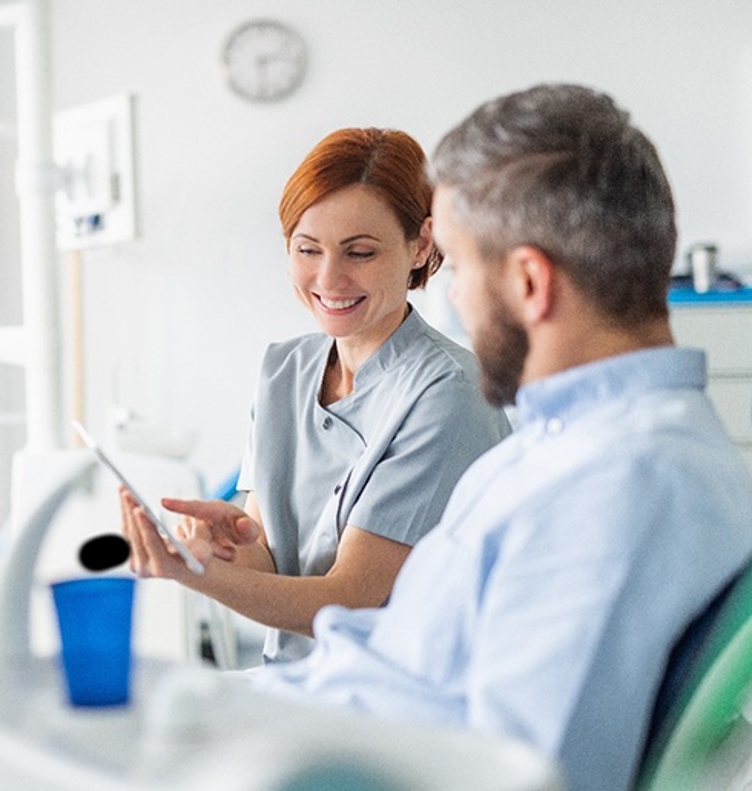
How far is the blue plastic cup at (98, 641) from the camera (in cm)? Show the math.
Endpoints: (92, 577), (92, 707)
Physical size: about 8.2 cm
Apparent size = 707 - 577 = 130 px
Focal length: about 1300 px
Distance = focal length * physical size / apparent size = 1300 * 8.2 / 130 = 82.0 cm
